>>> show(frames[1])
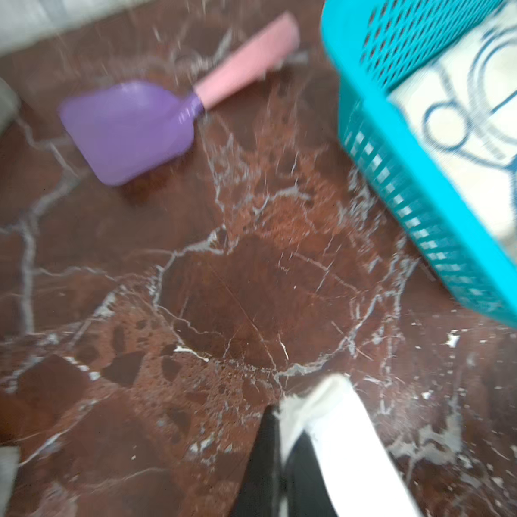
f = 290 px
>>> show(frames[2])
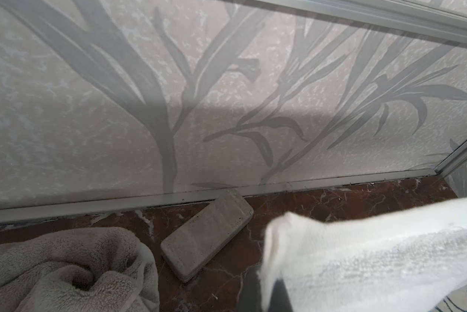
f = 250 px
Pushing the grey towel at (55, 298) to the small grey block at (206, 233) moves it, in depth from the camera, farther
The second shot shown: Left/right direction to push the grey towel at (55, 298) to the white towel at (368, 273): right.
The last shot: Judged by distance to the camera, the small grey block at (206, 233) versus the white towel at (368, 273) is farther.
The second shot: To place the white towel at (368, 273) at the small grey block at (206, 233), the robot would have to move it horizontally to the left in the image.
